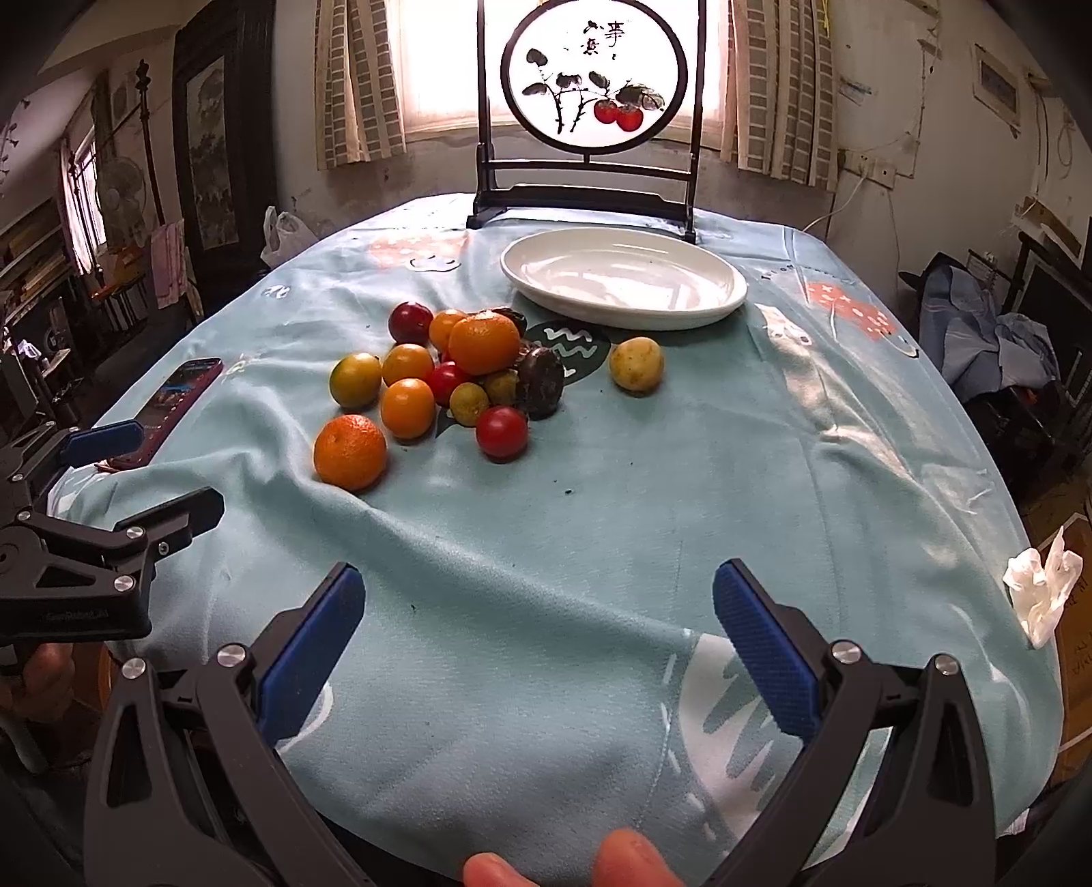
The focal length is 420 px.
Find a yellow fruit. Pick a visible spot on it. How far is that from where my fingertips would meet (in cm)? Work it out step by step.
Where the fingertips would meet: at (544, 561), depth ≈ 12.9 cm
Yellow fruit: at (636, 364), depth ≈ 27.4 cm
Ahead = object depth − fingertip depth = 27.4 − 12.9 = 14.5 cm
Right of the fingertips ≈ 6.3 cm
Down from the fingertips ≈ -9.1 cm
Distance = √(ahead² + right² + down²) = √(14.5² + 6.3² + (-9.1)²) = 18.2 cm
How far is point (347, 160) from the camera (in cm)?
96.2
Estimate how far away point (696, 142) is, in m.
0.487
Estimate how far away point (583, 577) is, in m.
0.185
